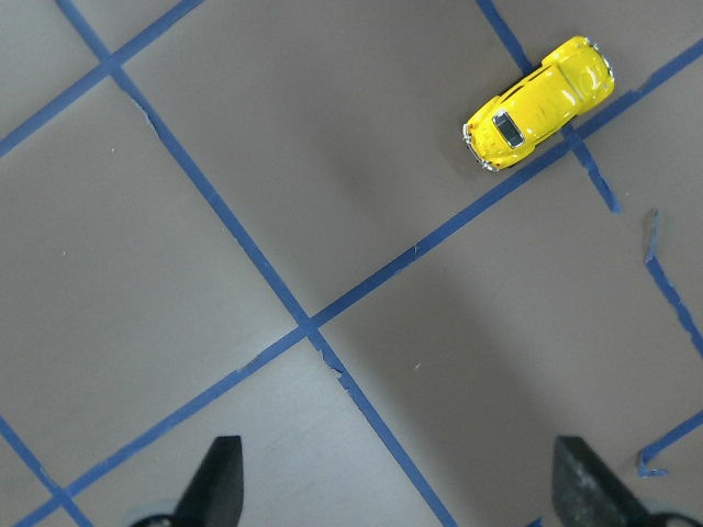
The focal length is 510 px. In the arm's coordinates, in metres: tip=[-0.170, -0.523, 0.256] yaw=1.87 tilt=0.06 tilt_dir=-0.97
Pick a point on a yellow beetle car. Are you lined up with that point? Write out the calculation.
Yellow beetle car: pixel (572, 81)
Where the gripper would land: (389, 294)
Gap right in the image ~ 0.132 m
Gap up in the image ~ 0.162 m
Image right, in the arm's axes = (cos(yaw), sin(yaw)) = (cos(1.87), sin(1.87)) = (-0.295, 0.956)
Image up, in the arm's axes = (-sin(yaw), cos(yaw)) = (-0.956, -0.295)
Move = gap right * image right + gap up * image up = 0.132 * (-0.295, 0.956) + 0.162 * (-0.956, -0.295) = (-0.194, 0.078) m
Target = tip + move = (-0.170, -0.523) + (-0.194, 0.078) = (-0.364, -0.445) m
Length of the move = sqrt((-0.194)**2 + 0.078**2) = 0.209 m
Lined up (within 0.02 m)? 0.209 >= 0.02, so no
